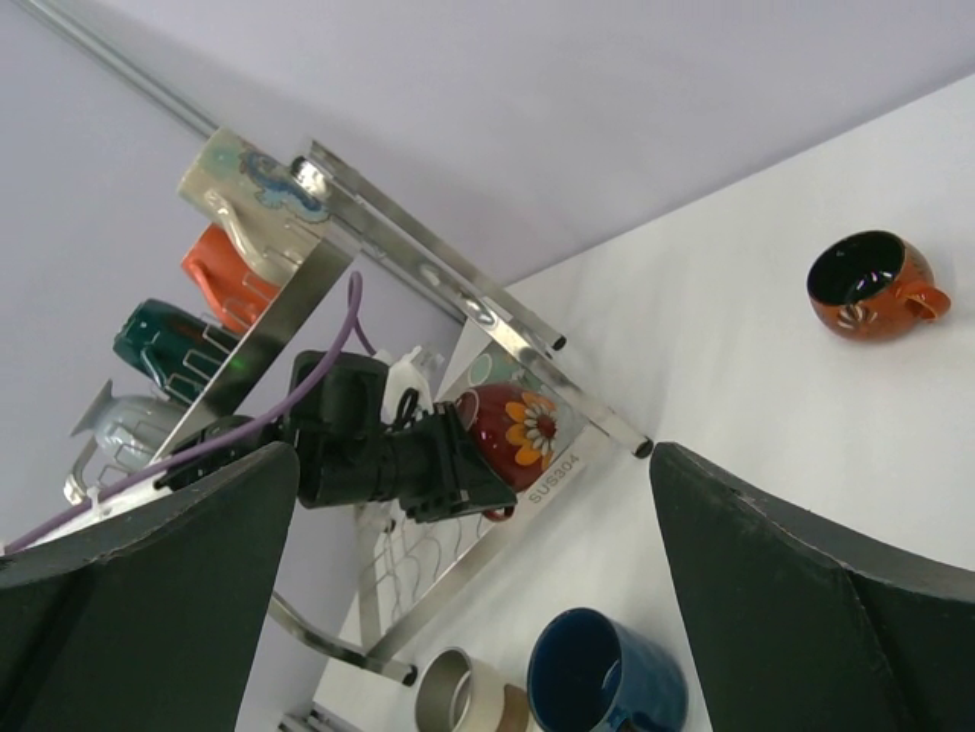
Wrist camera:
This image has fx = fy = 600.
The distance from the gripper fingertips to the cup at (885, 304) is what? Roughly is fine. Approximately 0.42 m
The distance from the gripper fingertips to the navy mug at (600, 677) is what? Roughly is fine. Approximately 0.41 m
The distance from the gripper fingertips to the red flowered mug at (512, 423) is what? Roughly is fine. Approximately 0.41 m
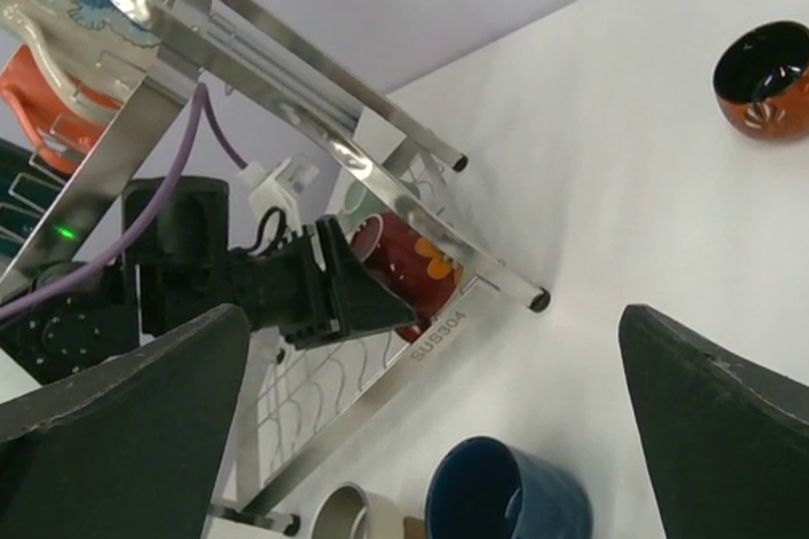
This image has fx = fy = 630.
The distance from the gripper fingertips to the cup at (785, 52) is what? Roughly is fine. Approximately 0.43 m
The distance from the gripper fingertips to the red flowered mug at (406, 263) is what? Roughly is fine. Approximately 0.42 m
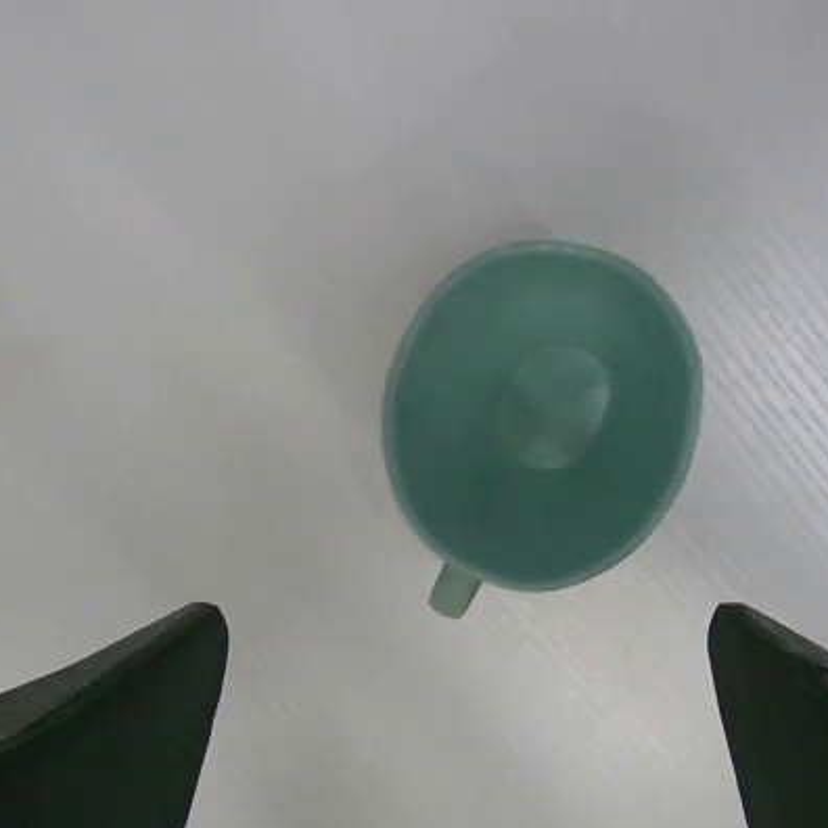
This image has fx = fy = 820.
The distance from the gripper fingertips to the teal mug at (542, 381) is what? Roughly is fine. Approximately 0.14 m
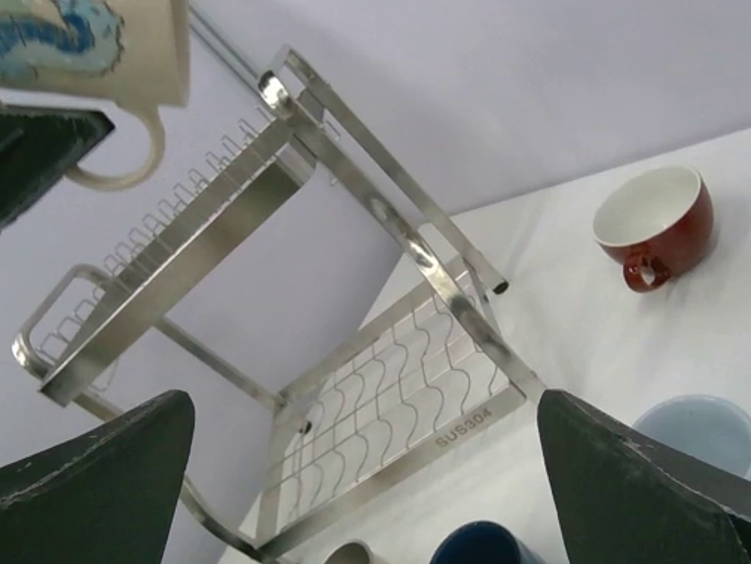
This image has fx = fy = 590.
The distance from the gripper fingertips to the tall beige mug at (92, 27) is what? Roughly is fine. Approximately 0.21 m
